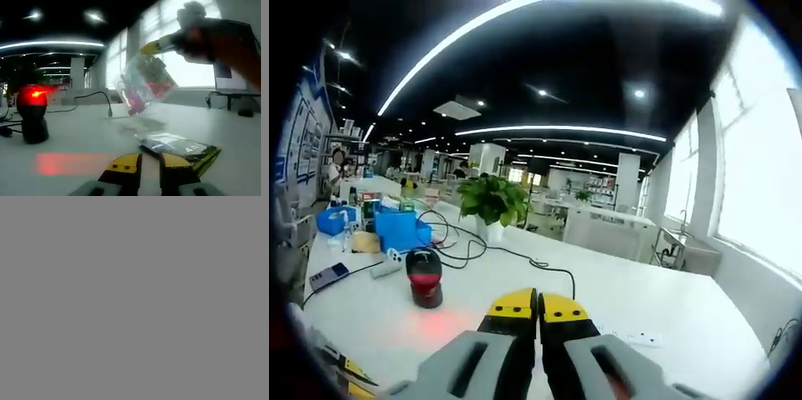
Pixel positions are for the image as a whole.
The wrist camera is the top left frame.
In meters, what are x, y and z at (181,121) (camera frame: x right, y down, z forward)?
(0.208, 0.096, 0.448)

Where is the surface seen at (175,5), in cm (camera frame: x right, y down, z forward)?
(70.6, -164.5, 149.6)

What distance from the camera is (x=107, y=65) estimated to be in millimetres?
4454

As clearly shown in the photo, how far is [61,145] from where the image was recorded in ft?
0.806

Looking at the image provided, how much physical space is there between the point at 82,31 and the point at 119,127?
365.4 cm

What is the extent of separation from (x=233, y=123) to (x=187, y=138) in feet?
0.883

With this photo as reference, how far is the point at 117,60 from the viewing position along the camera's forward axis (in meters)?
3.615

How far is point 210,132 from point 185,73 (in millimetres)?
1453

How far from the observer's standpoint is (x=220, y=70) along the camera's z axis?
754 mm

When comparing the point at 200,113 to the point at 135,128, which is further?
the point at 200,113

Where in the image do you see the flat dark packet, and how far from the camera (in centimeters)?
[179,147], 20.6 centimeters

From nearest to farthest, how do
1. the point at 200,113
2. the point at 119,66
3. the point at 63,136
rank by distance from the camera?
the point at 63,136, the point at 200,113, the point at 119,66

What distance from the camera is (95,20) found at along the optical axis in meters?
2.620

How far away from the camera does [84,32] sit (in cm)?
309.6

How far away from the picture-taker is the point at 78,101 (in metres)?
1.134

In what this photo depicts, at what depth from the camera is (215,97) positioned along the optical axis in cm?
103.3

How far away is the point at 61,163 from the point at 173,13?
90.36 inches

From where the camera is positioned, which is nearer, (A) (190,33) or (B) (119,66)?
(A) (190,33)
